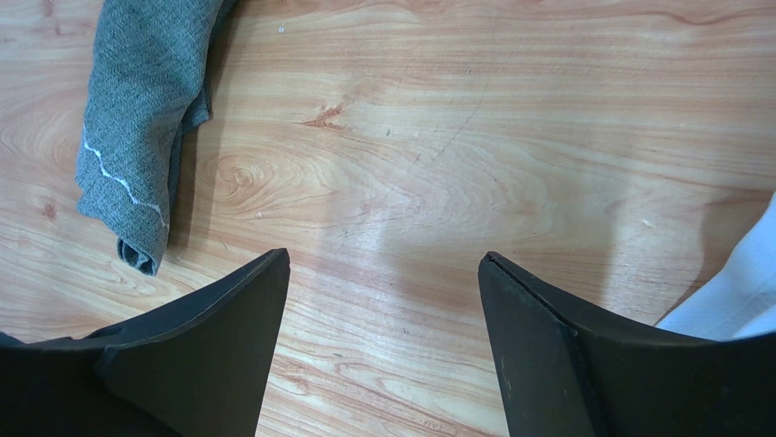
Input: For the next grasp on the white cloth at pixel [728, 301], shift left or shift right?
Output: Right
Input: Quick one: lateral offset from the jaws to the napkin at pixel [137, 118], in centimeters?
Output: Left: 13.1 cm
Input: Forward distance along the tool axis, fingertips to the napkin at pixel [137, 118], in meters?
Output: 0.090 m
